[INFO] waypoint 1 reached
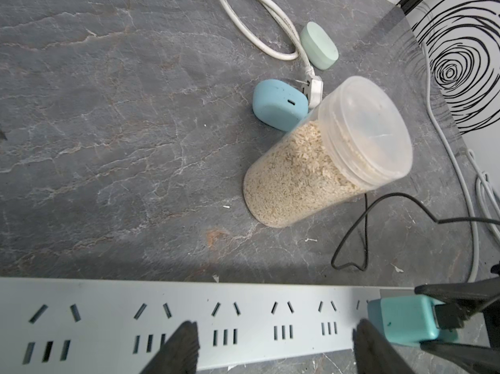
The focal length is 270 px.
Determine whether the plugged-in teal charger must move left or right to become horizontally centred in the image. left
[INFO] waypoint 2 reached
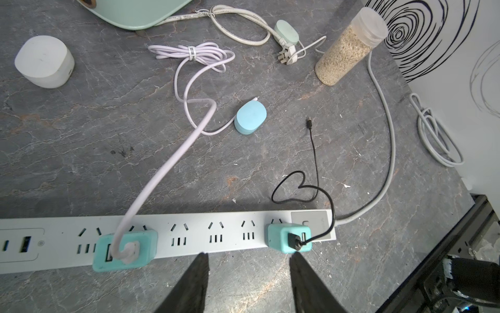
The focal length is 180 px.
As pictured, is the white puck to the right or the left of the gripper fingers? left
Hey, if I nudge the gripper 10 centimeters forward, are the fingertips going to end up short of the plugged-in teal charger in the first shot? nope
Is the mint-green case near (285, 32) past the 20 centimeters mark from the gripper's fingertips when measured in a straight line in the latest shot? yep
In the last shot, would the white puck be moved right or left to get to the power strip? right
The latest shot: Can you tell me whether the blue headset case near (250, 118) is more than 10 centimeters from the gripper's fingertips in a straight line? yep
